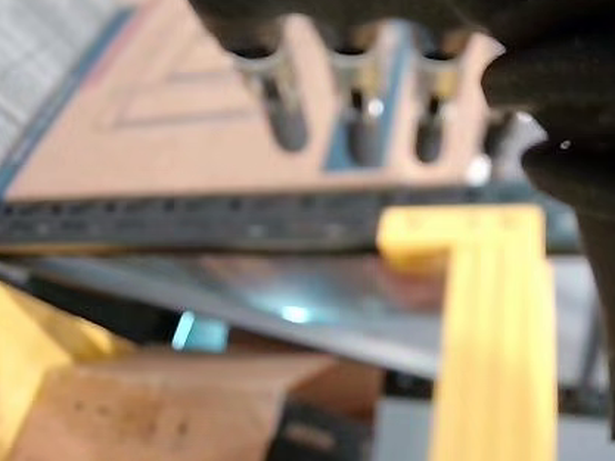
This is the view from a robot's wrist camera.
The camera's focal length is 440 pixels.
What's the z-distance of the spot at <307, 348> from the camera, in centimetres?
~49.3 centimetres.
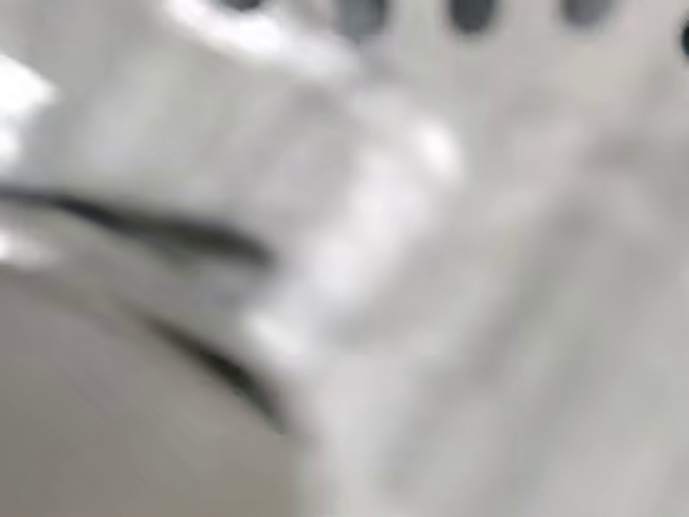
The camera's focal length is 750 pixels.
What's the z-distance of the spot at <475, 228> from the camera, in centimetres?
~55.7 centimetres.
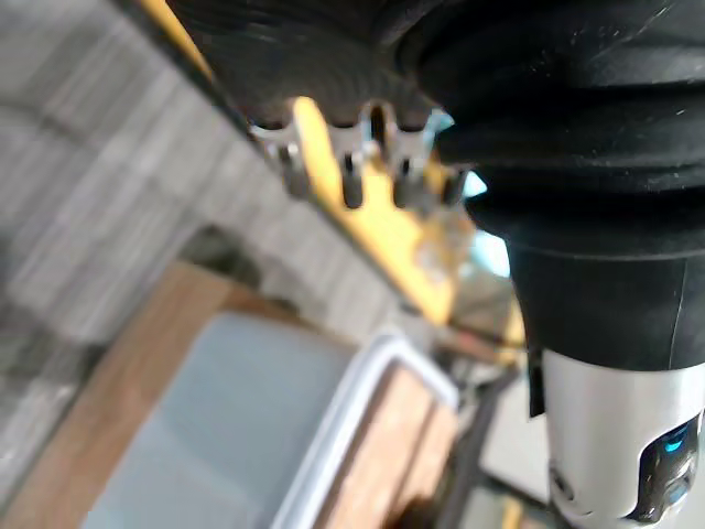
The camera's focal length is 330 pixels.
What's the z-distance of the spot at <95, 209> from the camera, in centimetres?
~51.9 centimetres.
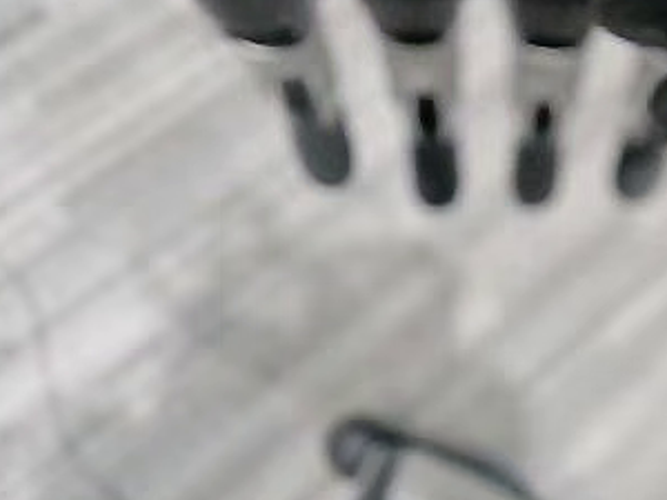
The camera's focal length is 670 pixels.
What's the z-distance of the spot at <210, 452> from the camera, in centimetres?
~55.0 centimetres.
